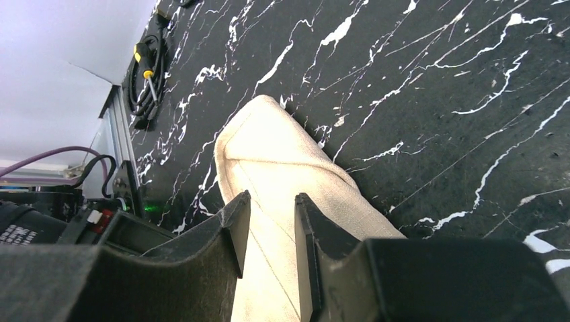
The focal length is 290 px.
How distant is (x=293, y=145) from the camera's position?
0.677 feet

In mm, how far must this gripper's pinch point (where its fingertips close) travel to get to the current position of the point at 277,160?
65

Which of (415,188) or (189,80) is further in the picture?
(189,80)

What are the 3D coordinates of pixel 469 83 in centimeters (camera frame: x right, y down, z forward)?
(9.6, -4.2, 15.1)

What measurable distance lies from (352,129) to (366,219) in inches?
2.41

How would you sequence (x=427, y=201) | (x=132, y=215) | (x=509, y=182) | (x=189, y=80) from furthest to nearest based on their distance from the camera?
(x=189, y=80)
(x=132, y=215)
(x=427, y=201)
(x=509, y=182)

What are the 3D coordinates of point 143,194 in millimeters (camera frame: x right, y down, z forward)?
(-209, 46, 427)

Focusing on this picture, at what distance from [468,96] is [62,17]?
580 millimetres

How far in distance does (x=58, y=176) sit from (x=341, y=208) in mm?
771

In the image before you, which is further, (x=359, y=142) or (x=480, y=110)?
(x=359, y=142)

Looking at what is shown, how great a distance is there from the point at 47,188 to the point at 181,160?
0.182 m

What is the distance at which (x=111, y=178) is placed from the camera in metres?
0.539

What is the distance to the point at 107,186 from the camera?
541 millimetres

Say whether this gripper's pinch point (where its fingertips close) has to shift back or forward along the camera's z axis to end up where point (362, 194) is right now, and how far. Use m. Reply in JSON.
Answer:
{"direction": "forward", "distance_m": 0.036}

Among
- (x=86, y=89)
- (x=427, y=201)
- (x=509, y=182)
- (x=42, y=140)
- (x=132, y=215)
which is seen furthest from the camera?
(x=42, y=140)

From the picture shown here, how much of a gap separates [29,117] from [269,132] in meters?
0.585

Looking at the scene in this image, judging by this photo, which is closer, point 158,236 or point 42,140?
point 158,236

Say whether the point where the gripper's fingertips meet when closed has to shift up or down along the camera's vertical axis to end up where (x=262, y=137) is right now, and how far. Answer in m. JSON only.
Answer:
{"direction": "up", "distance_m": 0.038}

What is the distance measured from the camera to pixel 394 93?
17.9cm

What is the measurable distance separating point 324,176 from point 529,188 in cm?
10.3

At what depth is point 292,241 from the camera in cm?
21.1

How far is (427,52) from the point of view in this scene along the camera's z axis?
0.168 m

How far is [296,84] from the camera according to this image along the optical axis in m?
0.238

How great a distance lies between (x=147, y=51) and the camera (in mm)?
451

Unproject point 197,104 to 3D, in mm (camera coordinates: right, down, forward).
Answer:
(-105, -71, 348)

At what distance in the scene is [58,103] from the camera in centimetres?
55.8

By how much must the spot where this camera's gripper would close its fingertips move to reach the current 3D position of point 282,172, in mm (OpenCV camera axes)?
(6, -12, 62)
